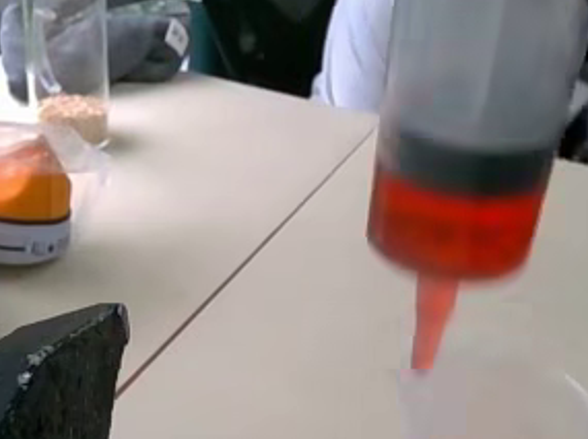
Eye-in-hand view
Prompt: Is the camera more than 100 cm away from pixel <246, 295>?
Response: No.

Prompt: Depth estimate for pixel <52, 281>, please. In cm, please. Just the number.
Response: 48.0

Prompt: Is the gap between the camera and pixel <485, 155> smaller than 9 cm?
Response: No.

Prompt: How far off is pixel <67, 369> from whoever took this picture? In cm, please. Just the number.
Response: 8.1

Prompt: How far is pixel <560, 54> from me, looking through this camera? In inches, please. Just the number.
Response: 6.5

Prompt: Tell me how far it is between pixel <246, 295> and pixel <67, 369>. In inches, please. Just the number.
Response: 16.0

